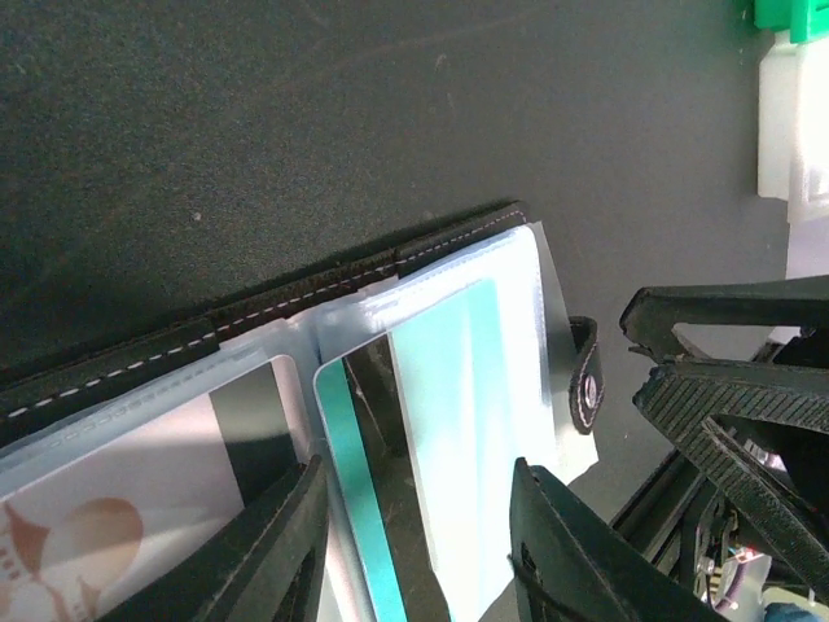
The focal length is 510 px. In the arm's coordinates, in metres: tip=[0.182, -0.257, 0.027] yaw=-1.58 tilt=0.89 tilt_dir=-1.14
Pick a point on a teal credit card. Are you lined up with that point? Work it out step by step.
Teal credit card: pixel (416, 407)
Spot straight below the gripper: (389, 479)
Error right in the picture ≈ 0.008 m
Error up in the picture ≈ 0.013 m
Picture right, in the arm's axes = (cos(yaw), sin(yaw)) = (cos(-1.58), sin(-1.58)) = (-0.009, -1.000)
Picture up, in the arm's axes = (-sin(yaw), cos(yaw)) = (1.000, -0.009)
Move = error right × picture right + error up × picture up = 0.008 × (-0.009, -1.000) + 0.013 × (1.000, -0.009) = (0.013, -0.008) m
Target = tip + move = (0.182, -0.257) + (0.013, -0.008) = (0.195, -0.265) m
Distance to move = √(0.013² + (-0.008)²) = 0.015 m
Lined up (within 0.02 m)? 0.015 < 0.02, so yes
